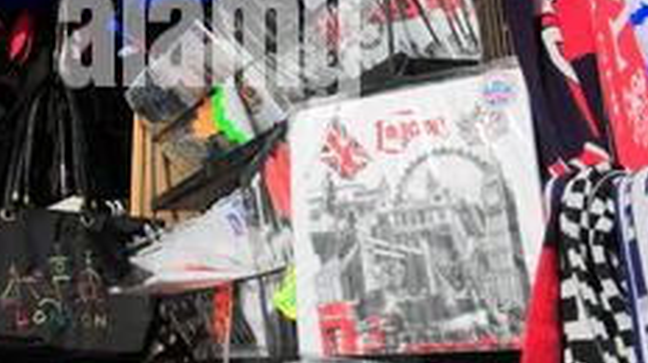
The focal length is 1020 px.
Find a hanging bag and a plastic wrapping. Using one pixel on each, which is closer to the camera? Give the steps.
Hanging bag: at (46, 249), depth ≈ 206.6 cm
Plastic wrapping: at (417, 219), depth ≈ 127.1 cm
Compare the depths: 127.1 < 206.6
Closer: plastic wrapping
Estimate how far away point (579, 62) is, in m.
1.17
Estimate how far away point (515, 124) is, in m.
1.24
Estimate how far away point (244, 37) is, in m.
1.76
